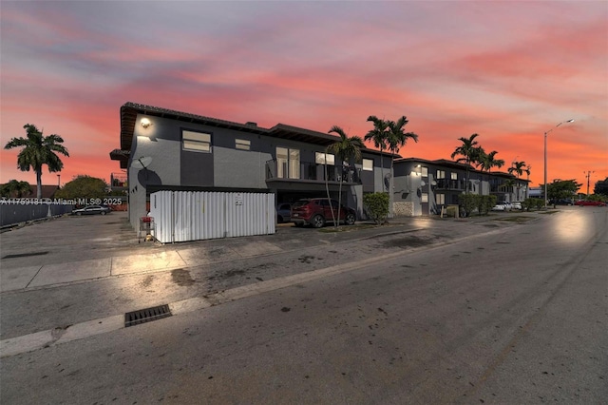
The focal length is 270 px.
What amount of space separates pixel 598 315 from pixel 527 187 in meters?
78.0

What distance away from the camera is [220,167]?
1641 cm

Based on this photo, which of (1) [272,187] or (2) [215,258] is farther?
(1) [272,187]

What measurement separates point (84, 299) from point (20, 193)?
77.6 meters

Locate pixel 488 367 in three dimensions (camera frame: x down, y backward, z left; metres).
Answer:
(1.93, -3.16, -2.16)

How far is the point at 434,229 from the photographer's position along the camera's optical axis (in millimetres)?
16250

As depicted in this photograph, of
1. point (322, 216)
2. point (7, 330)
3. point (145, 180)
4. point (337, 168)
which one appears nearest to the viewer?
point (7, 330)

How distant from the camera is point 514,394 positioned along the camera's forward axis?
107 inches

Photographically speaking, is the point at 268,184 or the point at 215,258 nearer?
the point at 215,258

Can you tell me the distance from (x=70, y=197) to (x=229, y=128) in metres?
54.3

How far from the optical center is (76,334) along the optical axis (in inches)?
168

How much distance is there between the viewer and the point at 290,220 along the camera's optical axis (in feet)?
62.4

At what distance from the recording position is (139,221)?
13219 millimetres

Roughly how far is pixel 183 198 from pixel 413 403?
35.4ft

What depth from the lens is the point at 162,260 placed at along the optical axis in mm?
8625

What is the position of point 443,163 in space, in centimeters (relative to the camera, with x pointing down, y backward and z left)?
(-489, -3431, -1768)

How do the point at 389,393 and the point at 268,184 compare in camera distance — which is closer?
the point at 389,393

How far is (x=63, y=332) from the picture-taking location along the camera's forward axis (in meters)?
4.32

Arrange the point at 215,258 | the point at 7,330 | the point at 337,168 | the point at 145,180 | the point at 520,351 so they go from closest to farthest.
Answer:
the point at 520,351 < the point at 7,330 < the point at 215,258 < the point at 145,180 < the point at 337,168

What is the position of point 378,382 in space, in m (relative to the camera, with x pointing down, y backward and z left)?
(1.95, -2.93, -0.81)

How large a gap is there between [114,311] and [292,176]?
14.8 metres

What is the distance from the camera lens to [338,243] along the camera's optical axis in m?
11.4

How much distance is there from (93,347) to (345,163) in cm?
2073
